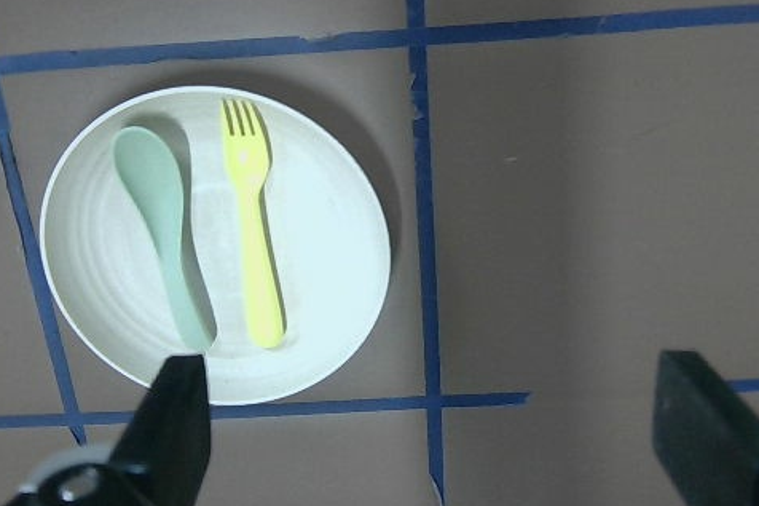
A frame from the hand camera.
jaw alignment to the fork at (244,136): left: 9.0 centimetres, then up: 1.5 centimetres
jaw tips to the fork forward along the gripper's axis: 25.9 centimetres
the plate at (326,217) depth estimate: 43.8 centimetres
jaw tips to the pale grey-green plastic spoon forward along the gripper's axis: 26.6 centimetres
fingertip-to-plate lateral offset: left: 4.7 centimetres
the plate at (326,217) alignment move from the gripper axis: left: 4.7 centimetres, then down: 3.5 centimetres
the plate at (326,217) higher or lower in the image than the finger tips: higher
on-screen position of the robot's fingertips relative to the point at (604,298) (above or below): below
